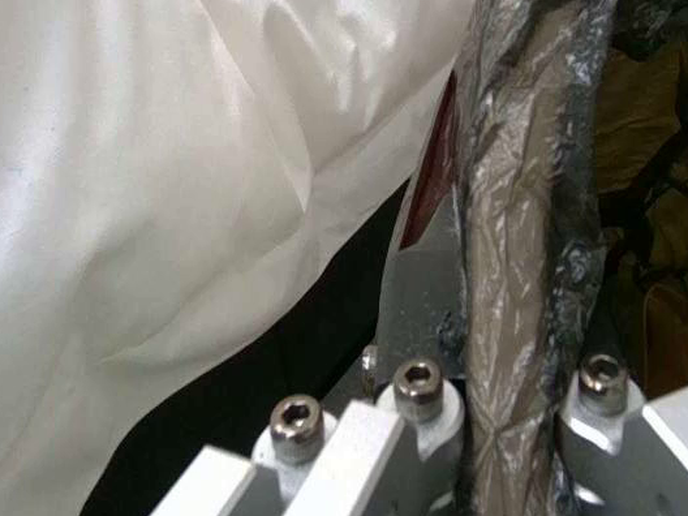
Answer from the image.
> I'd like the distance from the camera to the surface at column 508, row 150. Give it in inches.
4.2 in
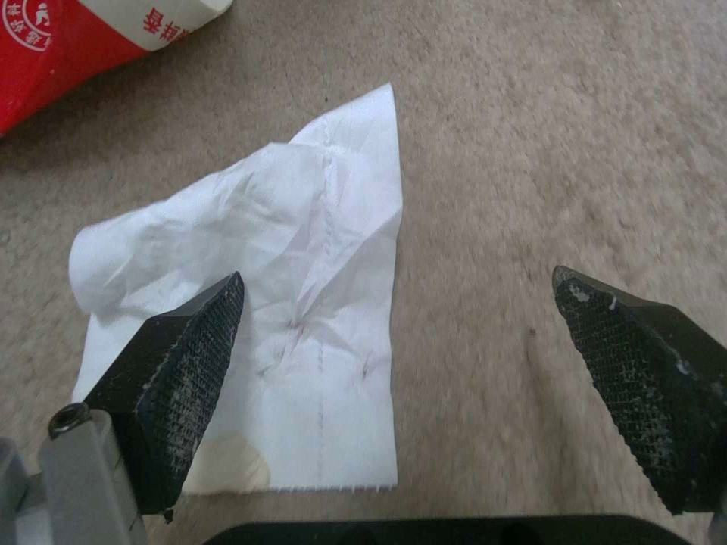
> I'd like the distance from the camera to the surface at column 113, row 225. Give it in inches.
5.0 in
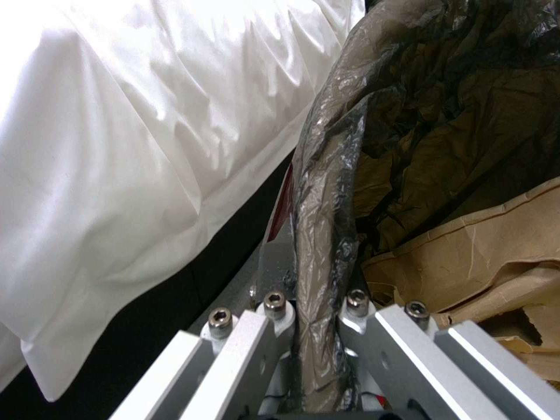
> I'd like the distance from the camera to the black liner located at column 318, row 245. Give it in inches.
4.2 in
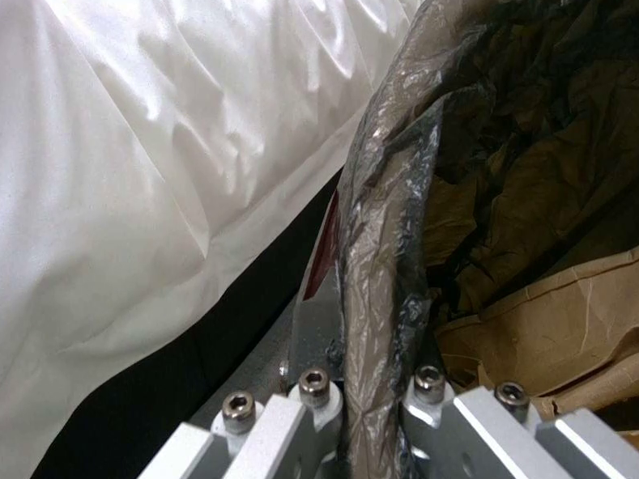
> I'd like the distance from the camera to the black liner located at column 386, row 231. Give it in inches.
4.3 in
